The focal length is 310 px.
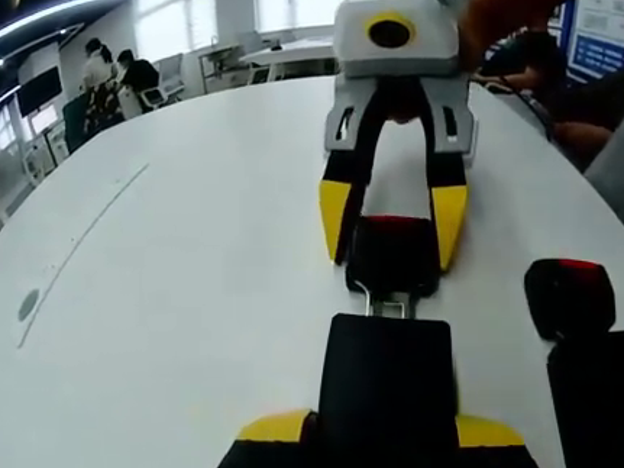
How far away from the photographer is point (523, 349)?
0.12 m

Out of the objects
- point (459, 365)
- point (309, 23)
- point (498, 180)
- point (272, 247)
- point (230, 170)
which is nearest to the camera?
point (459, 365)

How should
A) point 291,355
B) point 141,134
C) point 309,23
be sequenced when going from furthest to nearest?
point 309,23
point 141,134
point 291,355

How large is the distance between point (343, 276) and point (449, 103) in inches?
5.10

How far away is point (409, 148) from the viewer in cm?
31.3

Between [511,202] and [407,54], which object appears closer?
[407,54]

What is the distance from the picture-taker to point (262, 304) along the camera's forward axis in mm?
177

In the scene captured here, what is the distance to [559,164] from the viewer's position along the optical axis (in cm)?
27.3

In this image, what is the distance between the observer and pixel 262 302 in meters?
0.18

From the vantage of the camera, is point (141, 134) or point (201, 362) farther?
point (141, 134)

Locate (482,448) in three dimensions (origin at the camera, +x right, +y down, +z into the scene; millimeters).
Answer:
(47, 63, 63)

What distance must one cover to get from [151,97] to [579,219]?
4.52 metres

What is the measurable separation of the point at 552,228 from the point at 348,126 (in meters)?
0.18

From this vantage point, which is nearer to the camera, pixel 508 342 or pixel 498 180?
pixel 508 342

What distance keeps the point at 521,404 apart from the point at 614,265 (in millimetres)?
156

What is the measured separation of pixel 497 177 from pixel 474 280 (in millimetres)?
146

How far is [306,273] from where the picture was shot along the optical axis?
19.2 cm

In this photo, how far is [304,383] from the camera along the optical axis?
13.6cm

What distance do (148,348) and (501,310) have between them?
0.21 metres

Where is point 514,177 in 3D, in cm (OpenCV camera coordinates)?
(19.7, -6.3, 25.4)

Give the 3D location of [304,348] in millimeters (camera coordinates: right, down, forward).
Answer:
(-5, 58, 151)

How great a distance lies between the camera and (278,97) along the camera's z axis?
56.4 cm

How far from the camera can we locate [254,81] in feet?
7.73
